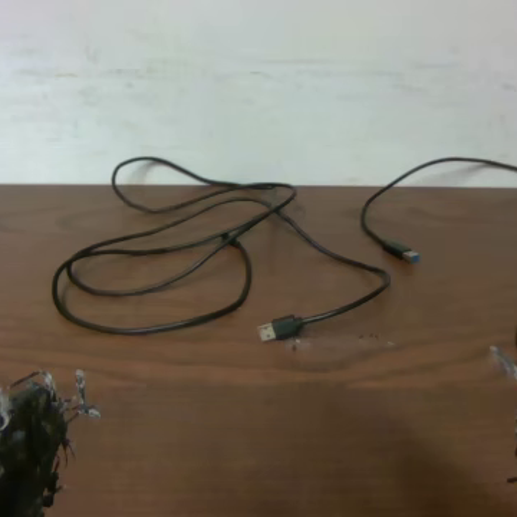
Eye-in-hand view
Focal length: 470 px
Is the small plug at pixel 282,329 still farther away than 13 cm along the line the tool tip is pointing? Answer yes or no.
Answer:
Yes
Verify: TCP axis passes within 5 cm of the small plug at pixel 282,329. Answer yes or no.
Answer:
No
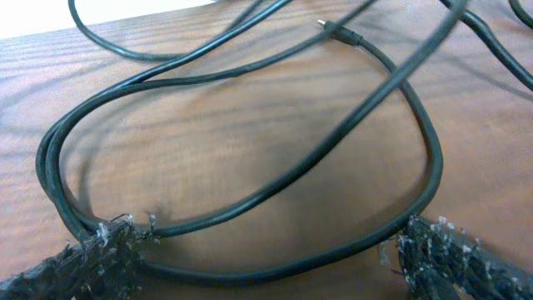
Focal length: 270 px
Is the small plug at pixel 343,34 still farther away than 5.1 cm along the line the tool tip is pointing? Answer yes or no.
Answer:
Yes
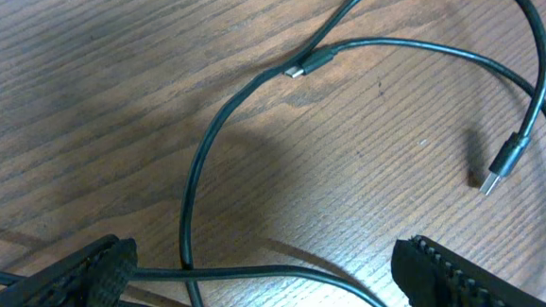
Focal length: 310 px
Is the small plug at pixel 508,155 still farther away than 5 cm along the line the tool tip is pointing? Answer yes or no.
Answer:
Yes
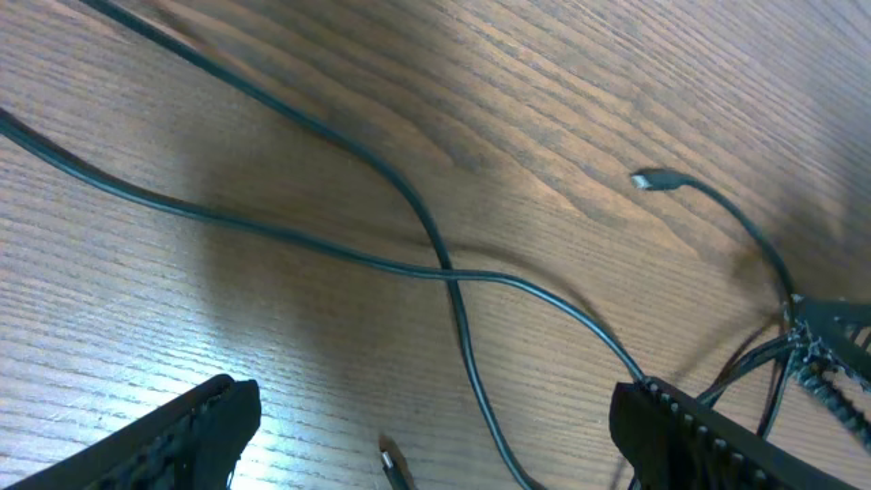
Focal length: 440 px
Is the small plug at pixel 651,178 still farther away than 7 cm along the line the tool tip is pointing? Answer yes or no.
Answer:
Yes
